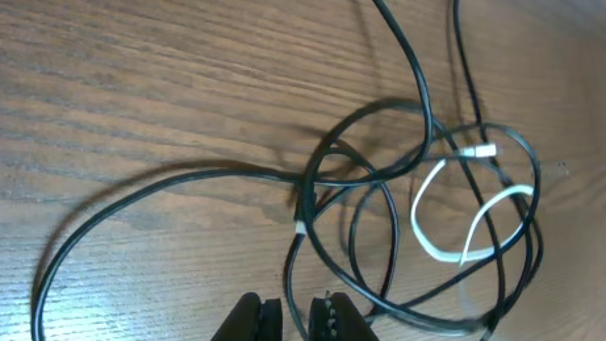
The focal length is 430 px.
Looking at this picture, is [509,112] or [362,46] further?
[509,112]

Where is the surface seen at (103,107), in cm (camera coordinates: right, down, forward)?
(-10.0, -3.2, 21.1)

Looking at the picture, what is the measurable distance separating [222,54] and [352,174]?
4.94 inches

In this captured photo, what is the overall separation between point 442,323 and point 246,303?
0.35 m

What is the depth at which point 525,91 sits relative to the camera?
0.41 m

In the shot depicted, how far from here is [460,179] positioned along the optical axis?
37.8cm

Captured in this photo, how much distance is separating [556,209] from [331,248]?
1.040ft

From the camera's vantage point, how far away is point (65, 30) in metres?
0.20

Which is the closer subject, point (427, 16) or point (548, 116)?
point (427, 16)

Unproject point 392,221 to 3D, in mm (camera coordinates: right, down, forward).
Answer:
(70, 40, 337)

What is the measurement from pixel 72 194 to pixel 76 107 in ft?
0.14

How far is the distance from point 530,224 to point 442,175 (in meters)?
0.16

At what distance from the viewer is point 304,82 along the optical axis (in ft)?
0.90

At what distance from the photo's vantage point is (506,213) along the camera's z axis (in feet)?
1.40

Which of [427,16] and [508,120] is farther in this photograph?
[508,120]

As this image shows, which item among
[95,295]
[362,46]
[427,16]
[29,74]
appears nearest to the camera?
[29,74]

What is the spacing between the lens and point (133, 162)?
8.79 inches

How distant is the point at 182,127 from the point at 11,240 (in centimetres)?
9.8

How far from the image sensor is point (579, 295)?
1.796 ft

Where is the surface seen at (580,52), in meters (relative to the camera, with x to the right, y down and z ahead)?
(0.303, -0.129, 0.466)

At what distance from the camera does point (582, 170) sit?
0.51 meters

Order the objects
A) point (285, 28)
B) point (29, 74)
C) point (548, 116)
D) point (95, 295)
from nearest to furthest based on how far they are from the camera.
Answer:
1. point (29, 74)
2. point (95, 295)
3. point (285, 28)
4. point (548, 116)

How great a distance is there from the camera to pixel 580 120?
1.591 ft
